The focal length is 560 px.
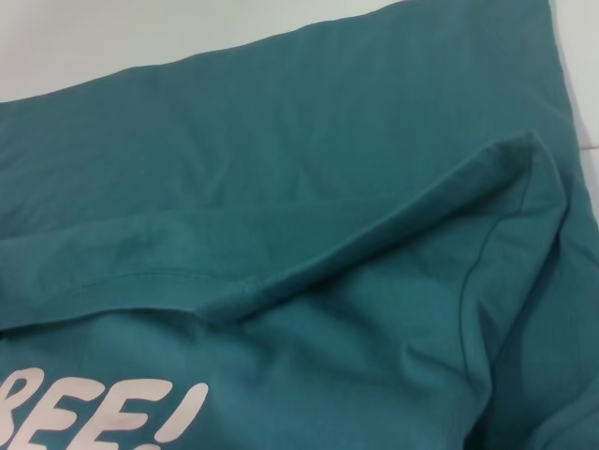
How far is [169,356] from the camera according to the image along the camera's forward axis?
0.298m

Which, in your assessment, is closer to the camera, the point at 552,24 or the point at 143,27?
the point at 552,24

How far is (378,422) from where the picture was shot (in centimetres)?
22.7

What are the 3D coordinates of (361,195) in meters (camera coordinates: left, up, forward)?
(-0.033, 0.018, 0.326)

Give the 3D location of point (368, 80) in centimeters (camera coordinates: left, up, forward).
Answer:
(-4.4, 10.2, 39.5)

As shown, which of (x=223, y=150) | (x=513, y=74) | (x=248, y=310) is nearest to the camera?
(x=248, y=310)

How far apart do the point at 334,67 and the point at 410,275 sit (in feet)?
0.674

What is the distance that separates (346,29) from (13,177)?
0.990 ft

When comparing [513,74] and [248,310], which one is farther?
[513,74]

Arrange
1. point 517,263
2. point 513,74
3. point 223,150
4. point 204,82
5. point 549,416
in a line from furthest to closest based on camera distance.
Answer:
1. point 204,82
2. point 223,150
3. point 513,74
4. point 517,263
5. point 549,416

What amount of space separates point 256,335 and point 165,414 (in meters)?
0.057

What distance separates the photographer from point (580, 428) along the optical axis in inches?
8.06

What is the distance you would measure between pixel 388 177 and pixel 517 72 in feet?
0.347

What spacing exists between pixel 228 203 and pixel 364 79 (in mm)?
131

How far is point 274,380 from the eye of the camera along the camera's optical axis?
0.260 m

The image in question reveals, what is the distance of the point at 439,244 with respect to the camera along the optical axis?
28.5 cm

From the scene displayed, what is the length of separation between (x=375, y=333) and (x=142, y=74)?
0.369 metres

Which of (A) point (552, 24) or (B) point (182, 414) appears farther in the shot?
(A) point (552, 24)

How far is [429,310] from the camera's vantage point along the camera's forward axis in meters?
0.256

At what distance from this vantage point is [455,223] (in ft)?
0.948

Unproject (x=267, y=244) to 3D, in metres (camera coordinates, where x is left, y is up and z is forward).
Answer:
(0.022, -0.010, 0.326)

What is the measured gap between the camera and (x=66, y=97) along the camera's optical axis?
547mm

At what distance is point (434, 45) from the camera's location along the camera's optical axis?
0.394 meters
